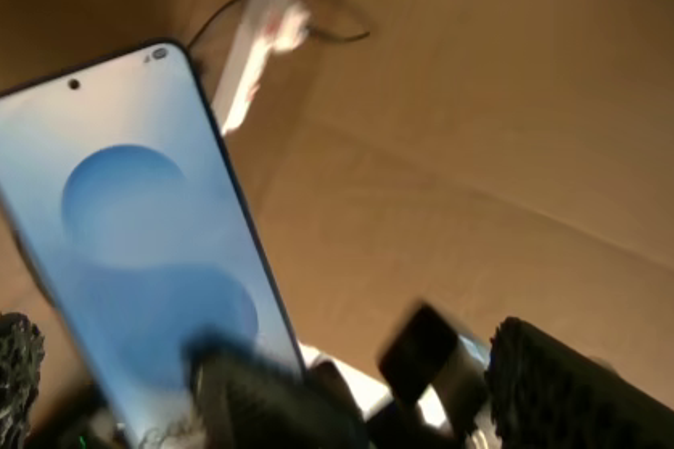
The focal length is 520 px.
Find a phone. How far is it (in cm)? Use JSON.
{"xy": [97, 145], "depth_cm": 17.1}
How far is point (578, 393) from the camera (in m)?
0.071
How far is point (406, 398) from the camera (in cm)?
23.2
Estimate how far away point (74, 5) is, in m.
0.315
